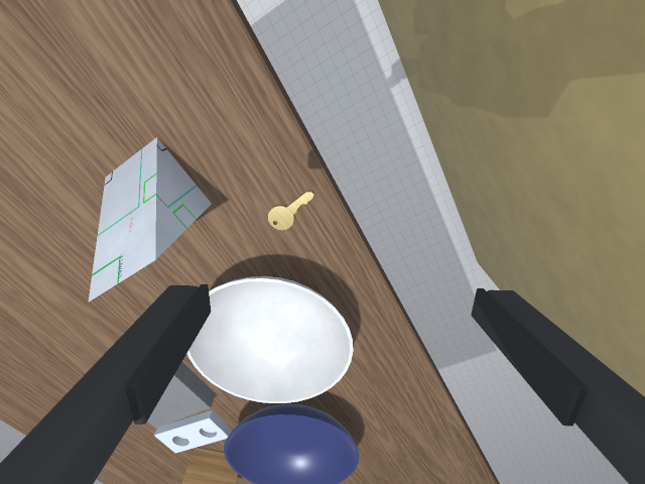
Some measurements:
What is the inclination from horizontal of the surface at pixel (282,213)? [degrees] 1
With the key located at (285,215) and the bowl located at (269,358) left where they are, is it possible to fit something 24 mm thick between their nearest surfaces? yes
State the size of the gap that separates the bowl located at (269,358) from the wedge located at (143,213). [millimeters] 52
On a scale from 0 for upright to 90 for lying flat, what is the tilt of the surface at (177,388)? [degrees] 90
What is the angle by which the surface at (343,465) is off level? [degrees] 58
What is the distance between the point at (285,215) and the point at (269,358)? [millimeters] 164
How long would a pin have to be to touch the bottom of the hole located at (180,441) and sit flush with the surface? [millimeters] 9
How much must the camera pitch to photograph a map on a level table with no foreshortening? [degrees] 27
